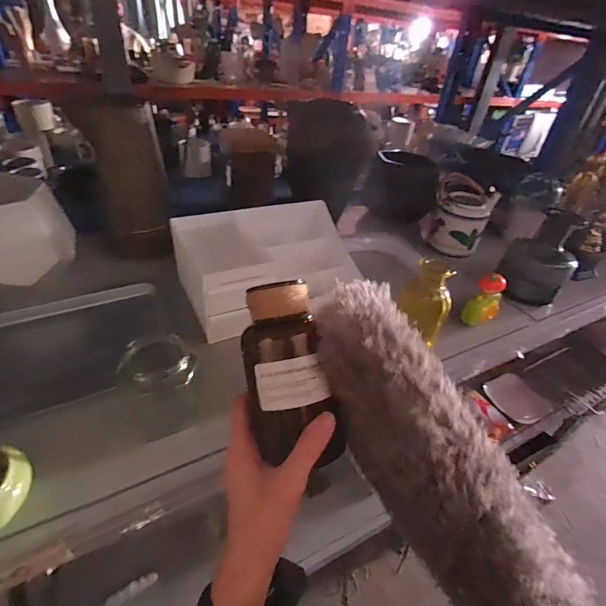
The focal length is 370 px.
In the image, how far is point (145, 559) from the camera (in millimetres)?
827

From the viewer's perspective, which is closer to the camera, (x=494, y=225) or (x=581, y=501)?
(x=494, y=225)

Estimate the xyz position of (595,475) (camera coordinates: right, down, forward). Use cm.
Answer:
(121.1, 71.6, 151.4)

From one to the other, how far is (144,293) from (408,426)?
0.47 m

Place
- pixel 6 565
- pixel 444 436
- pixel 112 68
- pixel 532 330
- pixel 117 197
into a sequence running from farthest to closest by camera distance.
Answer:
pixel 112 68, pixel 532 330, pixel 117 197, pixel 6 565, pixel 444 436

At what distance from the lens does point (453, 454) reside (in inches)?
12.10

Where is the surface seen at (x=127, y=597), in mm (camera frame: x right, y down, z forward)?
(-372, 623, 773)

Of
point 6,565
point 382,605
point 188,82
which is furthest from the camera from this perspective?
point 188,82

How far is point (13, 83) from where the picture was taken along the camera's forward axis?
1.75m

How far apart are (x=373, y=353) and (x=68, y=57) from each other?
267.4cm

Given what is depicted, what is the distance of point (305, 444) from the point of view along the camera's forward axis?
0.979 feet

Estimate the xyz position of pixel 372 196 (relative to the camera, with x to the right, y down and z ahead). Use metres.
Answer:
(0.182, -0.279, 0.952)

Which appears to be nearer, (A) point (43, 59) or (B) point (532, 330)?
(B) point (532, 330)

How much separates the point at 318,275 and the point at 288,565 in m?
0.43

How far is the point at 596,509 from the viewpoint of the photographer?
146.2 centimetres

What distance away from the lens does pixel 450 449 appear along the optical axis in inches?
12.10

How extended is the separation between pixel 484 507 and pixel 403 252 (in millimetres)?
544

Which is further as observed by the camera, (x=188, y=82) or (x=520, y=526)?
(x=188, y=82)

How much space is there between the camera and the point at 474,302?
0.61m

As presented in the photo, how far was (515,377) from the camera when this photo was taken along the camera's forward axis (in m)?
1.22

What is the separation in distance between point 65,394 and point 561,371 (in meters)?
1.41

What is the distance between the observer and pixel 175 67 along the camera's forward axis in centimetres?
208.4

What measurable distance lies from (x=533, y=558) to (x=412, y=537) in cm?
9.8
